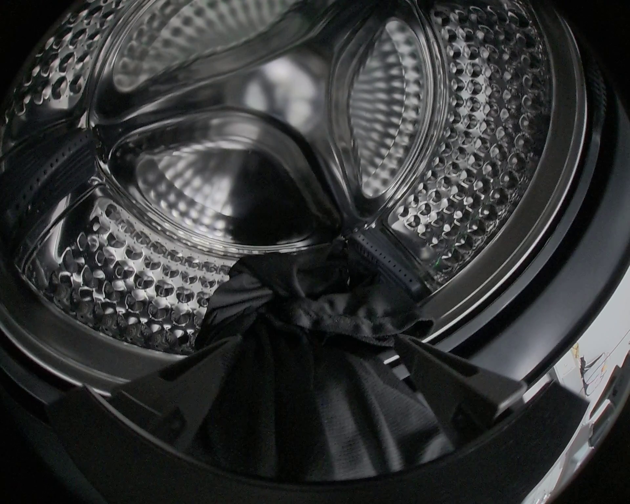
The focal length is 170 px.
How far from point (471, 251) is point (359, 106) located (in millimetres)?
264

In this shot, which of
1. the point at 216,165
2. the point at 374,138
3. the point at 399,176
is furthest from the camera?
the point at 399,176

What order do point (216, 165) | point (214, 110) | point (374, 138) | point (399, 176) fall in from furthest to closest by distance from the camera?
point (399, 176) > point (374, 138) > point (216, 165) > point (214, 110)

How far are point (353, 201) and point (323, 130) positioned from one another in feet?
0.386

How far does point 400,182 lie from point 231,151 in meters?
0.260

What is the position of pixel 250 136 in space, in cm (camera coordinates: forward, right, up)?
(15.6, -7.0, 12.4)

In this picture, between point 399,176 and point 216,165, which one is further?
point 399,176

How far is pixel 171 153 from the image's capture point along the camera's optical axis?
0.462 feet

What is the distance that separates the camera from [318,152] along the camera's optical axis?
0.605 ft

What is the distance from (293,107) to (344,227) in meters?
0.193

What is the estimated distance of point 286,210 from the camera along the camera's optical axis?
24.0 centimetres

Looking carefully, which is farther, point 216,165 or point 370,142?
point 370,142

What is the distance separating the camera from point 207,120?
0.426 ft

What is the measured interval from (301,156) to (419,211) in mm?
209

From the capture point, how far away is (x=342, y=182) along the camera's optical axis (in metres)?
0.226

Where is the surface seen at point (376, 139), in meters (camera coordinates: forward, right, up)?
(0.199, 0.084, 0.152)

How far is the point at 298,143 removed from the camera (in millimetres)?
172

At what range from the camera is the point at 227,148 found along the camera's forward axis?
0.158 meters

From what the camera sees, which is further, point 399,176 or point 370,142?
point 399,176

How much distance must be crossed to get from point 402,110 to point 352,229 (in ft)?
0.661

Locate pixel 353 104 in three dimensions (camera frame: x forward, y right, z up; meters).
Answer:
(0.152, 0.043, 0.165)

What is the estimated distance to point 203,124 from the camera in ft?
0.432

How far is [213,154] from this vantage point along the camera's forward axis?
158mm
